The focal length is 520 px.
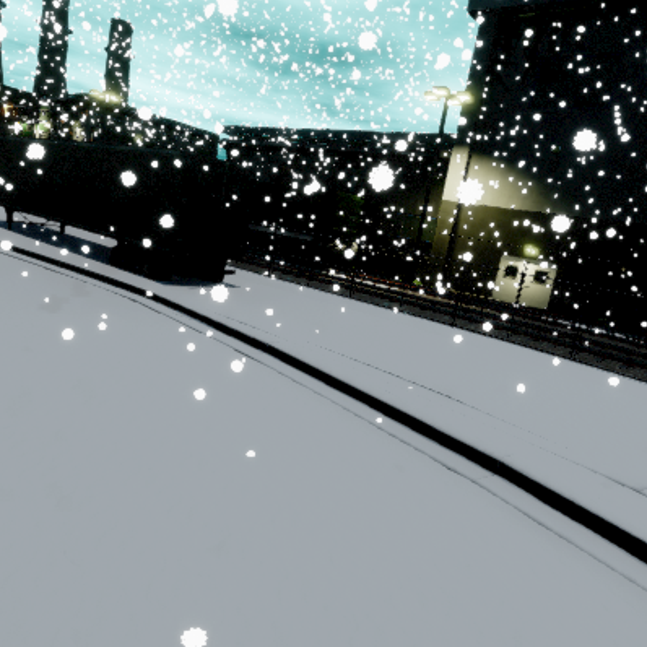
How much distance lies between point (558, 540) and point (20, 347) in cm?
782

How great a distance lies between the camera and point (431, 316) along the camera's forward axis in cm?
1794

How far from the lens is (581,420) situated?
333 inches

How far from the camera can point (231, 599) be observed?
11.7 ft

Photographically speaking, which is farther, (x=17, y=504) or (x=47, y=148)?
(x=47, y=148)

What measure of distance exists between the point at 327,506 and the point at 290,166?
37703mm

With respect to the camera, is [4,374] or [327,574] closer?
[327,574]

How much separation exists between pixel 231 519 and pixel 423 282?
1113 inches

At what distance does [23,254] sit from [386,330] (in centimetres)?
1206

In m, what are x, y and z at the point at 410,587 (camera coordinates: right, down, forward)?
(0.67, 2.06, 4.04)

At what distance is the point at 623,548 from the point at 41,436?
5958 mm

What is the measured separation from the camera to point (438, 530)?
4905mm

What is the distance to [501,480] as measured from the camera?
614cm

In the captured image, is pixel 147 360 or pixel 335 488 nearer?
pixel 335 488

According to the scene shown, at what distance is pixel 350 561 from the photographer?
13.8 ft

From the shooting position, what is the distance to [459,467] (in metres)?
6.30

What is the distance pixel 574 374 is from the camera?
42.4ft

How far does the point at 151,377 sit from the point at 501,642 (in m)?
5.74

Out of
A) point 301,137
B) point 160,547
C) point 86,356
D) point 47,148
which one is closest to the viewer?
point 160,547

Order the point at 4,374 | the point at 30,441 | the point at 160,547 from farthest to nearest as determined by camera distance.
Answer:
the point at 4,374, the point at 30,441, the point at 160,547

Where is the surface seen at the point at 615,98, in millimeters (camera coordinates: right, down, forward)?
(14122, -10879, 25652)

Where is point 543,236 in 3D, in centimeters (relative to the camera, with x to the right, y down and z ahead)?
(1165, -457, 2786)

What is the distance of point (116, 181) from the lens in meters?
16.0
